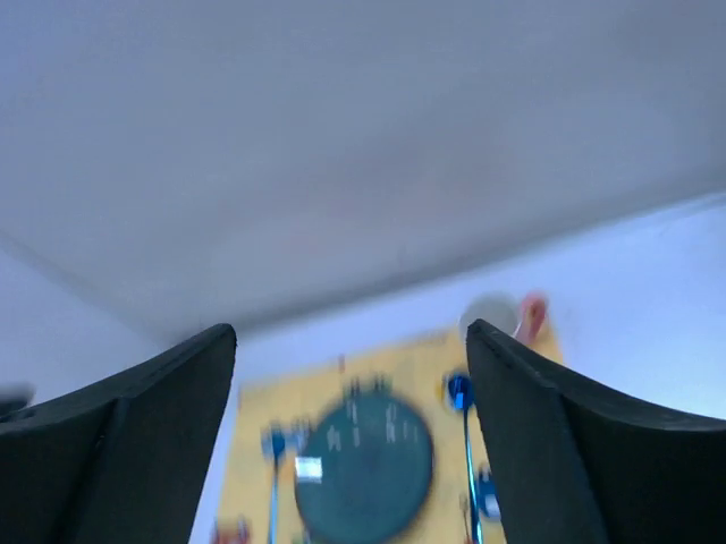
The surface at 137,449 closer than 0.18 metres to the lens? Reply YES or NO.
YES
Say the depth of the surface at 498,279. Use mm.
699 millimetres
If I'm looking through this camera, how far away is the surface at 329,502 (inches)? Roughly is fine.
24 inches
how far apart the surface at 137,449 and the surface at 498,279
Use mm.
663 millimetres
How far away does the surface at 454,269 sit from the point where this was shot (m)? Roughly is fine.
0.76 metres
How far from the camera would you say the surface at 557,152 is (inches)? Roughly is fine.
23 inches
